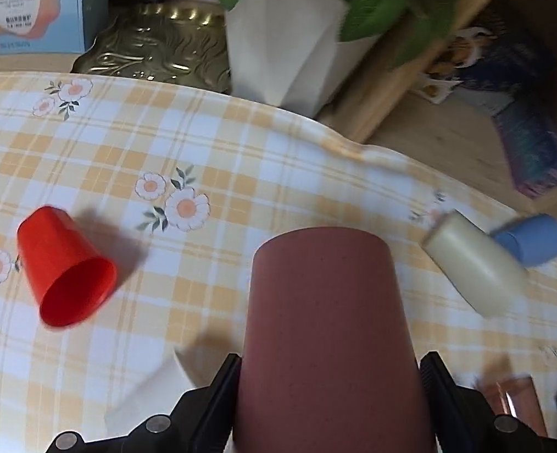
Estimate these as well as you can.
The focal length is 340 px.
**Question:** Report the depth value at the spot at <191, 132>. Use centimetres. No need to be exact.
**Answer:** 30 centimetres

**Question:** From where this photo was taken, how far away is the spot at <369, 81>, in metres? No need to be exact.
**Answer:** 0.30 metres

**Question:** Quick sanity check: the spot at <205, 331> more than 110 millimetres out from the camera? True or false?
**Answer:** true

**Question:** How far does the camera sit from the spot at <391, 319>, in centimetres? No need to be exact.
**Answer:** 9 centimetres

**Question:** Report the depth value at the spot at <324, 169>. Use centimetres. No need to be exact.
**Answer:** 32 centimetres

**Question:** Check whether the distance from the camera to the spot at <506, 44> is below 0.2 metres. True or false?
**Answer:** false

